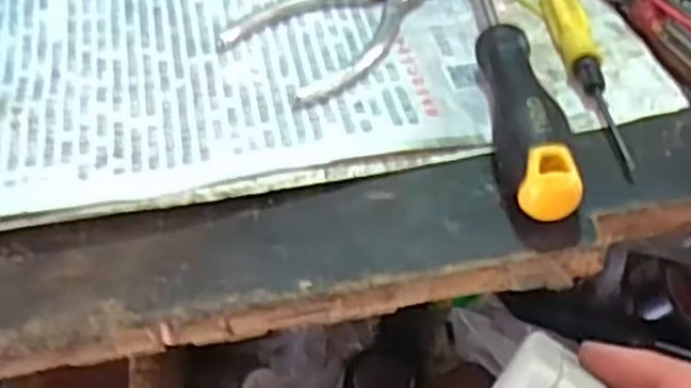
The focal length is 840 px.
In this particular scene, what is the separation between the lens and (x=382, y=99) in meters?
0.354

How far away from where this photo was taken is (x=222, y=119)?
35.0 cm

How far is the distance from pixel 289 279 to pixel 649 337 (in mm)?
247

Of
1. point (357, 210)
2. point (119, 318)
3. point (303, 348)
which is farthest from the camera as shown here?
point (303, 348)

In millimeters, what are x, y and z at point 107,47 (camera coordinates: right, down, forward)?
(-107, -66, 387)

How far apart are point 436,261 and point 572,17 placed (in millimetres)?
143

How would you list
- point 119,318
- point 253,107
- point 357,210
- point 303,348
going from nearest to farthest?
point 119,318 < point 357,210 < point 253,107 < point 303,348

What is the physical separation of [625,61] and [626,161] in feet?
0.227

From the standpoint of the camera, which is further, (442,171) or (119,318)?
(442,171)

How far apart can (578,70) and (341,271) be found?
0.140 meters

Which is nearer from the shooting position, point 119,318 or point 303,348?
point 119,318

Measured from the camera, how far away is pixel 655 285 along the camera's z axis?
46.4 cm

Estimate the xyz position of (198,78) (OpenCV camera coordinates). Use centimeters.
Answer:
(-6.3, -5.0, 37.0)

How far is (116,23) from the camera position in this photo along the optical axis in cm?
39.9

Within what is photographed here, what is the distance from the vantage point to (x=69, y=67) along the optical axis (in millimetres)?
377

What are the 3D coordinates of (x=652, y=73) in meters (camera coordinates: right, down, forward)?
(0.135, -0.053, 0.361)

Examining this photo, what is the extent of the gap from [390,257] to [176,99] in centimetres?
12.3

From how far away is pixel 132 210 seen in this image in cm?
31.6

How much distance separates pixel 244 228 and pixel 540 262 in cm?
10.9

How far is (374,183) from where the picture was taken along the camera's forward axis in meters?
0.324

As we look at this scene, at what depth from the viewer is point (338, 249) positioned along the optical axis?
0.993ft

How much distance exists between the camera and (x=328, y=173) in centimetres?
32.5

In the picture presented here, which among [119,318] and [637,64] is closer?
[119,318]
